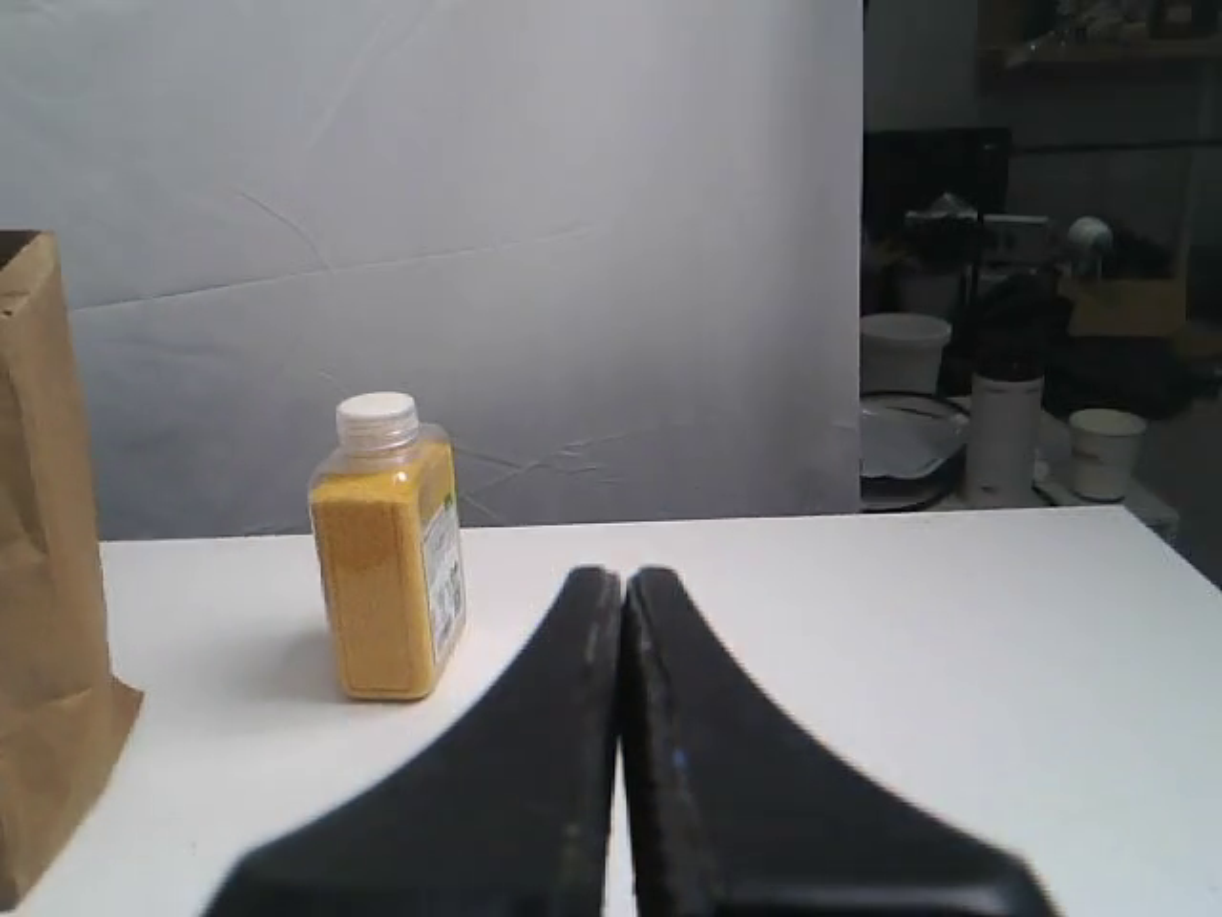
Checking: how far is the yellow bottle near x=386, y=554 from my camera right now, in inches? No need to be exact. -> ~19 inches
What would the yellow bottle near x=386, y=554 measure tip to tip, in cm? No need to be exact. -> ~17 centimetres
